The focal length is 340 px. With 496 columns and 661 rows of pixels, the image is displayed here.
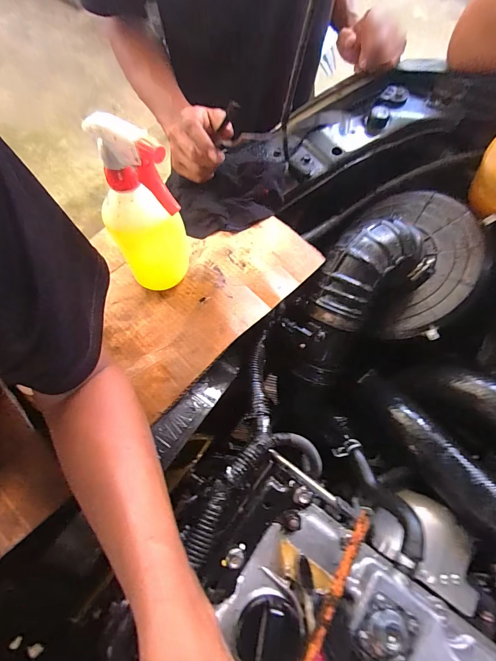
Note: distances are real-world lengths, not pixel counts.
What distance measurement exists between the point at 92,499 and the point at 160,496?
0.183 feet

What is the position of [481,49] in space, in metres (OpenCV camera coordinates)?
(0.324, -0.391, 0.474)

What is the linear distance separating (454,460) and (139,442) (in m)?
0.37

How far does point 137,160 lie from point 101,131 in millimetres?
35

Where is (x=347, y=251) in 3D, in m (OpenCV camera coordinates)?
(0.128, -0.102, 0.437)

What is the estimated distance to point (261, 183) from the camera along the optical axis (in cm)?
47.5

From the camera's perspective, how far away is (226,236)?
1.525ft

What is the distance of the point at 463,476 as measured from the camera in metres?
0.40

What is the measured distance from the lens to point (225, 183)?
0.48 m

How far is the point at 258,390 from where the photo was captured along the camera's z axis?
1.341 ft

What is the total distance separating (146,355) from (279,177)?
0.30 metres

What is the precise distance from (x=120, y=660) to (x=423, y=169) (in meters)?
0.71

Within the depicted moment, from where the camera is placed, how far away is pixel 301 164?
1.648ft

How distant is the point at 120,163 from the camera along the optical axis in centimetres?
28.2

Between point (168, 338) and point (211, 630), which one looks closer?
point (211, 630)

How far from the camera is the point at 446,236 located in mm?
485

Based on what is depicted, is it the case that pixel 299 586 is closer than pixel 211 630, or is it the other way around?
pixel 211 630

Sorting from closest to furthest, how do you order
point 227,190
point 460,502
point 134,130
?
point 134,130 → point 460,502 → point 227,190

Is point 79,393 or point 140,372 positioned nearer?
point 79,393

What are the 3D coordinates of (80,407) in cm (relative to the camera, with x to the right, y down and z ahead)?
(-14.6, 6.7, 29.8)

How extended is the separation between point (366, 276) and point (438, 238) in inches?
6.11

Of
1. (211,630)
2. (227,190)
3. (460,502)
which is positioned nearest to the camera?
(211,630)

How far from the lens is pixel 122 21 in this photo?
0.51 meters
